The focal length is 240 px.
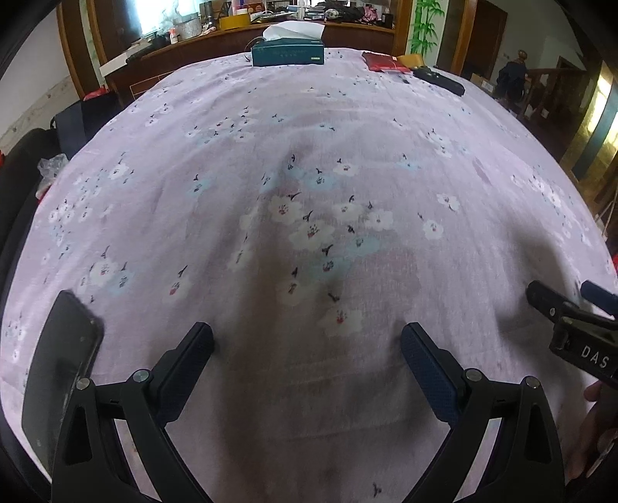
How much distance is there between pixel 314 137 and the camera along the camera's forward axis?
202 millimetres

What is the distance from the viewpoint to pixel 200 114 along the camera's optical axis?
9.54 inches

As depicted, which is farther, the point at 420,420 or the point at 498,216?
the point at 498,216

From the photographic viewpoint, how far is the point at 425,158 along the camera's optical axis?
0.192m

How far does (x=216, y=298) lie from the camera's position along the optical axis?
12.4 cm

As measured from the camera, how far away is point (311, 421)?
9.2 cm

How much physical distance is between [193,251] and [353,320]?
105mm

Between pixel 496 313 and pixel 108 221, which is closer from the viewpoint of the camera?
pixel 496 313

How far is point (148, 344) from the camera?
10.7 cm

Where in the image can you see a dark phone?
(58, 368)

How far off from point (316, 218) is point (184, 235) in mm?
90

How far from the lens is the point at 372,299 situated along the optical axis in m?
0.124

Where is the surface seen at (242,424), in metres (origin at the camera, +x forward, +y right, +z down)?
(0.090, -0.031, 0.079)

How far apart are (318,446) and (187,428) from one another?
0.066 m

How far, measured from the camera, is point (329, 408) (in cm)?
9.5

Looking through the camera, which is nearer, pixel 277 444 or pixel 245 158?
pixel 277 444

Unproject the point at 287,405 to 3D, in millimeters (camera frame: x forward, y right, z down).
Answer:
(96, -9, 69)

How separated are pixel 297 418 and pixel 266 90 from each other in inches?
14.41
